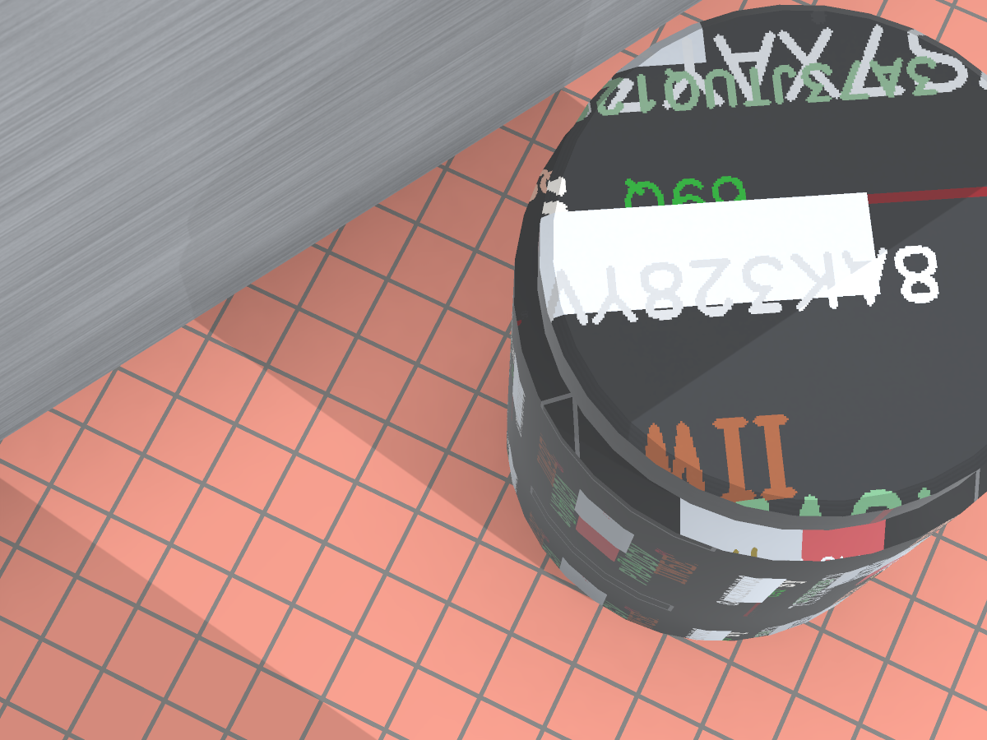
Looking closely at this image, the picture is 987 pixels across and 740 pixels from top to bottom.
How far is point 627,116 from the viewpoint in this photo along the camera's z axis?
275mm

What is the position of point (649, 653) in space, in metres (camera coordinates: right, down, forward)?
(0.033, 0.061, 0.380)

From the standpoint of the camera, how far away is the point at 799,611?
34.0cm

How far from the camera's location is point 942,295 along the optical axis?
0.267 metres

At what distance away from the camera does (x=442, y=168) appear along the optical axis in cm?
41.0

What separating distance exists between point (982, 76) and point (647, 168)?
2.16 inches

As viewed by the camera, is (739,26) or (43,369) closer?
(739,26)

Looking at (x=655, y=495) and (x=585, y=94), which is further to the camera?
(x=585, y=94)

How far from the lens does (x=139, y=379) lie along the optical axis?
0.396 m

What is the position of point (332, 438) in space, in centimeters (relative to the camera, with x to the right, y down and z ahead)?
(-3.5, 1.5, 39.2)

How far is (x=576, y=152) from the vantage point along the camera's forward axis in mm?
273

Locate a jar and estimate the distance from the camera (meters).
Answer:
[755, 321], 0.266 meters

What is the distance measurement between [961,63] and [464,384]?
15.1 centimetres

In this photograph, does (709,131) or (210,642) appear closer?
(709,131)

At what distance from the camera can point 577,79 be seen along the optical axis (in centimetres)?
41.6

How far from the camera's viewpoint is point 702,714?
377 millimetres

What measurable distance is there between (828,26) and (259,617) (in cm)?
18.0

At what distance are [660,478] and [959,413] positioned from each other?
0.045 meters
